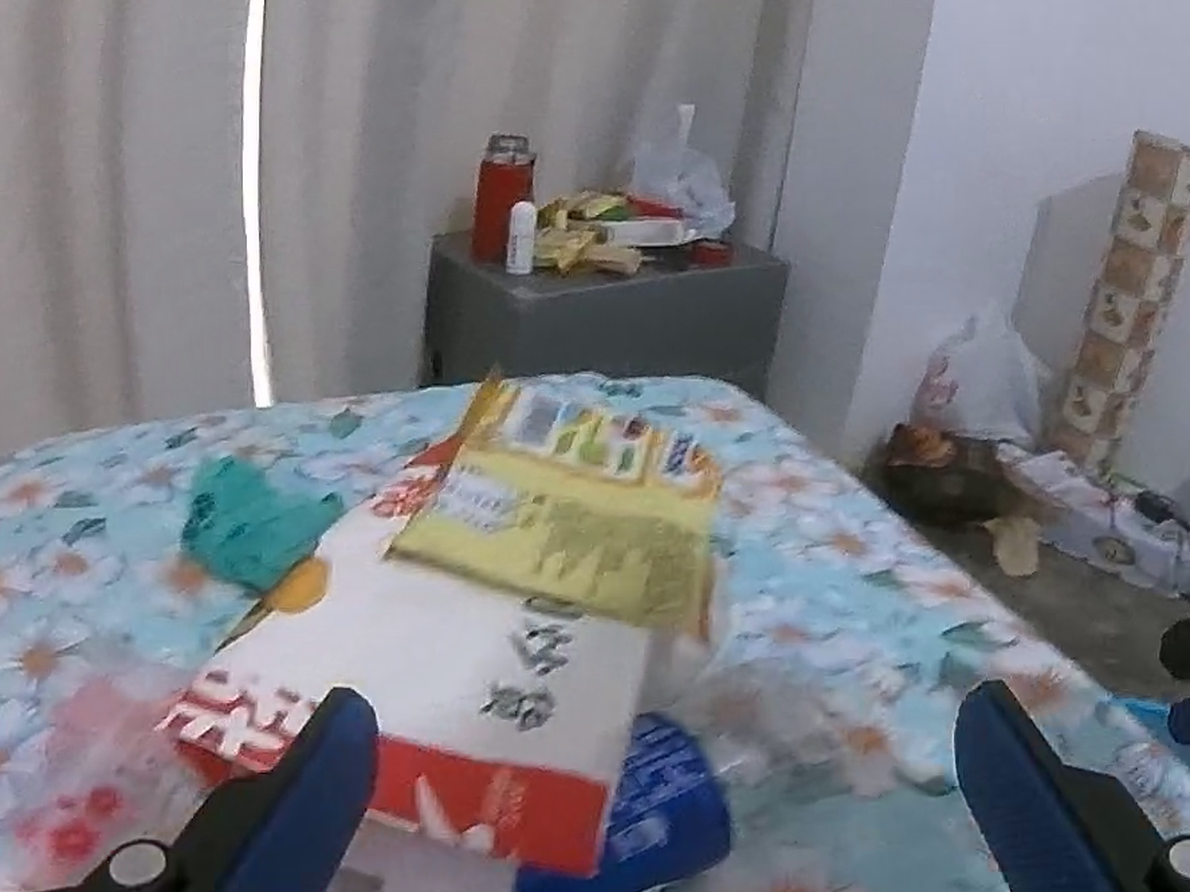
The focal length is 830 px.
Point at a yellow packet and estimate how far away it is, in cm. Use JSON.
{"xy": [586, 514], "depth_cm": 26.8}
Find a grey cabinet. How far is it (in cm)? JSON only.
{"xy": [607, 313], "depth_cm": 118.3}
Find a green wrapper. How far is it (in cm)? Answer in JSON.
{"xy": [258, 521], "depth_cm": 36.3}
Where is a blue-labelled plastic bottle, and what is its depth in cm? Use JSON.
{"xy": [654, 822], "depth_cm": 23.7}
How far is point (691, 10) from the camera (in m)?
1.345
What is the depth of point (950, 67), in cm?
127.9
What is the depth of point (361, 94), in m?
1.002
